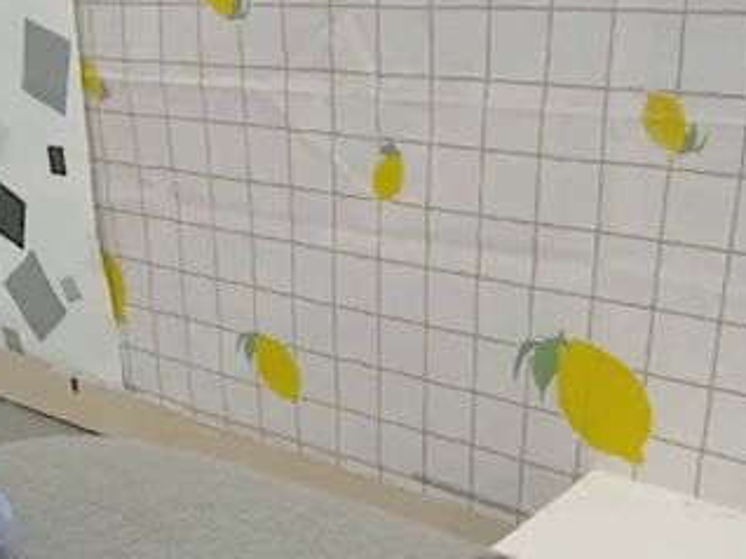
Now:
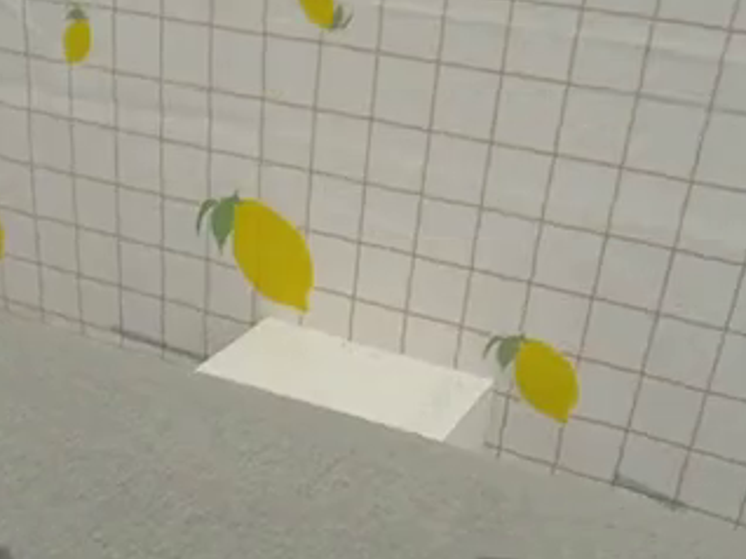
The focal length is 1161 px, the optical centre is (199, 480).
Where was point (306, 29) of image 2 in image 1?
[653, 154]
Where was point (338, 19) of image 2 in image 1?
[692, 143]
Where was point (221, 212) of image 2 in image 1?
[544, 354]
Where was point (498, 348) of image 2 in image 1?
out of view
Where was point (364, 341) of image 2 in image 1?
[715, 500]
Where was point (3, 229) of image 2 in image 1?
[302, 371]
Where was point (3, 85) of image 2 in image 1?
[307, 224]
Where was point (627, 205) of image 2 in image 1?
out of view
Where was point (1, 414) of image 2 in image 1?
out of view
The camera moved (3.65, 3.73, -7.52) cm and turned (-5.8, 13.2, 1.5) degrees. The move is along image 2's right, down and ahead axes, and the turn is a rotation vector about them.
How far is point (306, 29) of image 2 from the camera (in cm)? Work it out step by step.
In image 1: (653, 154)
Lens distortion: small
With the camera's turn undone = (653, 154) rotated by (5.8, -13.2, -1.5) degrees = (365, 38)
Shift in x = 365 - 306 = 59 px
Pixels from centre = 365 - 199 = 166 px
Depth = (focal length * move right - pixels from centre * move ahead) / shift = (1161 * 3.65 - 166 * (-7.52)) / 59 = (4237.65 - (-1248.32)) / 59 = 5485.97 / 59 = 93.0 cm
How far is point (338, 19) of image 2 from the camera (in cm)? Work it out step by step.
In image 1: (692, 143)
Lens distortion: small
With the camera's turn undone = (692, 143) rotated by (5.8, -13.2, -1.5) degrees = (401, 29)
Shift in x = 401 - 338 = 63 px
Pixels from centre = 401 - 199 = 202 px
Depth = (focal length * move right - pixels from centre * move ahead) / shift = (1161 * 3.65 - 202 * (-7.52)) / 63 = (4237.65 - (-1519.04)) / 63 = 5756.69 / 63 = 91.4 cm
